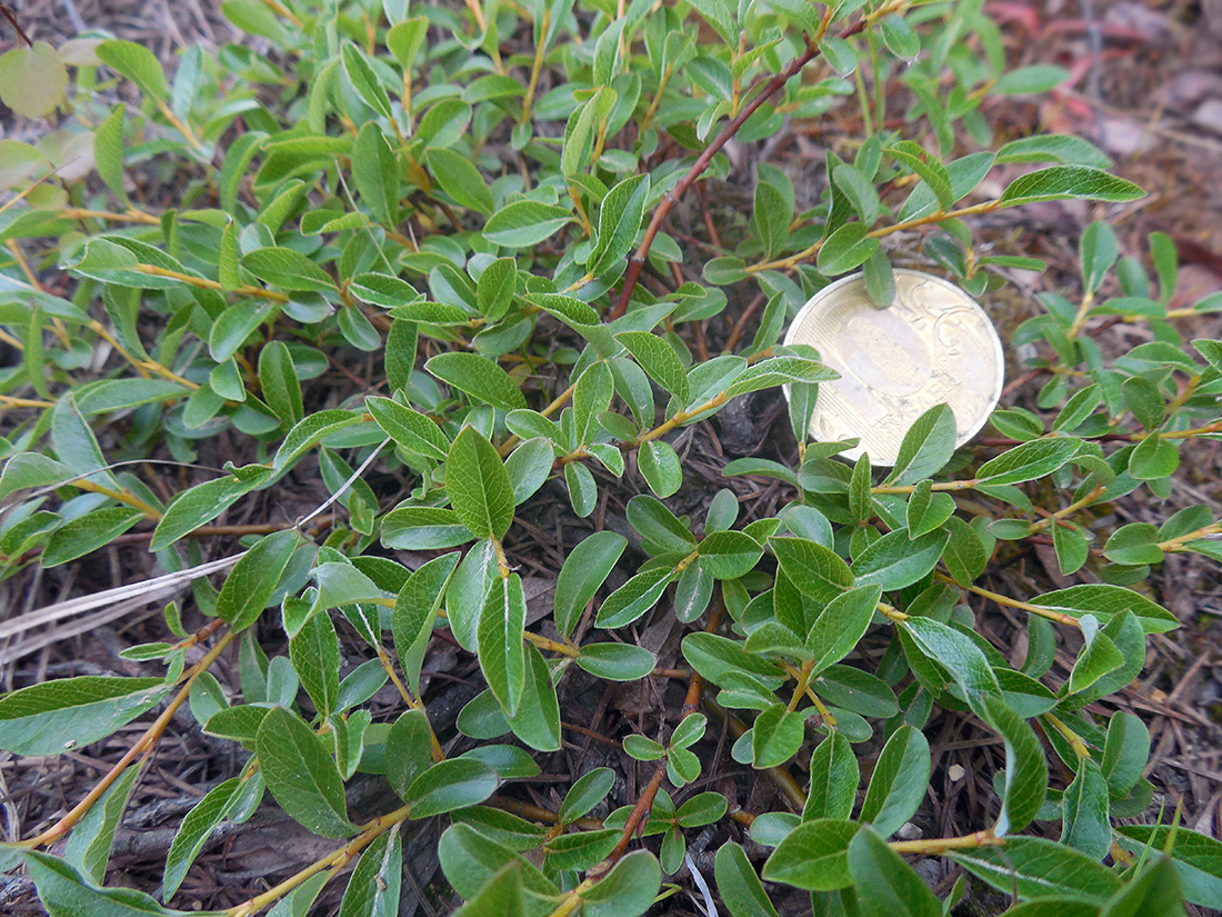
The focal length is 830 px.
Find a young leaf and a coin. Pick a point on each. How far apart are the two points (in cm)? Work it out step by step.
Young leaf: pixel (503, 640), depth ≈ 6.6 cm
Coin: pixel (900, 362), depth ≈ 10.1 cm
Difference across the image ≈ 5.1 cm
Depth difference = 10.1 - 6.6 = 3.5 cm
Straight-line distance = sqrt(difference across the image^2 + depth difference^2) = sqrt(5.1^2 + 3.5^2) = 6.2 cm
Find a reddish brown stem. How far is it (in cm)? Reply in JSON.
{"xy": [707, 159], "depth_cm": 9.4}
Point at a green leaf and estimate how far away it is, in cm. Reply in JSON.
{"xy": [1039, 869], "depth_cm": 6.2}
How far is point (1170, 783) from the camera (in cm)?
9.1
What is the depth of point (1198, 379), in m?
0.091
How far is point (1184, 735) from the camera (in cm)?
9.5
